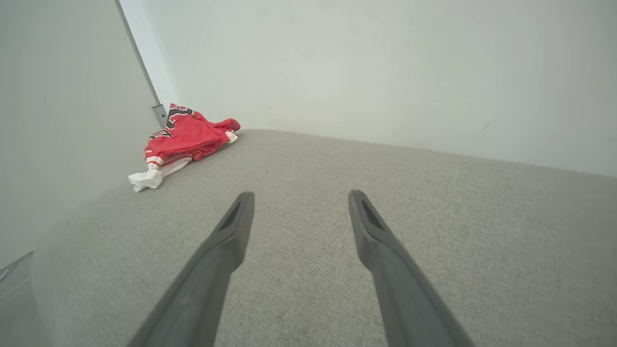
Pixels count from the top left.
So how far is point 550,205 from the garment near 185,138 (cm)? roughly 54.1 cm
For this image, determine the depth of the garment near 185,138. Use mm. roughly 451 mm
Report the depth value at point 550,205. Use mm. roughly 217 mm
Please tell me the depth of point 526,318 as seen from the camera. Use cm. roughly 14.3 cm
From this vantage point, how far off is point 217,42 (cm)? roughly 72.9 cm
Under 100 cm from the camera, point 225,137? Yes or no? yes
